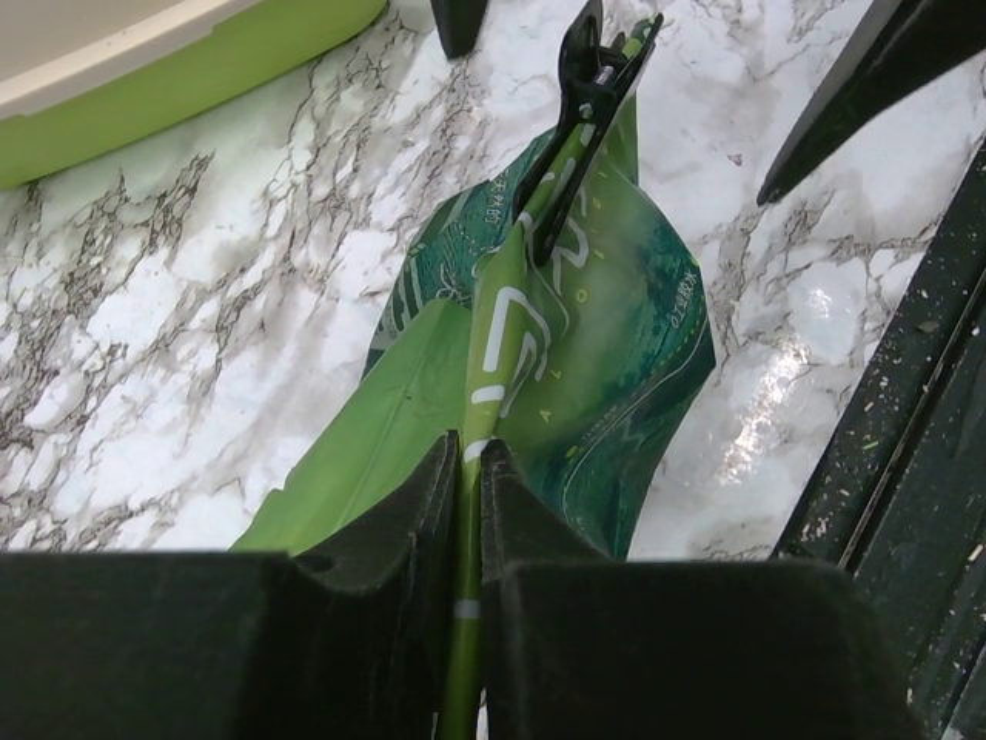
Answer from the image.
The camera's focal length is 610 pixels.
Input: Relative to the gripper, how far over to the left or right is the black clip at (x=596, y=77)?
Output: 1.3 in to the right
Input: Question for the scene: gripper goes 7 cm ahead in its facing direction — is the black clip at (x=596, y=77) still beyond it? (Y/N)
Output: Y
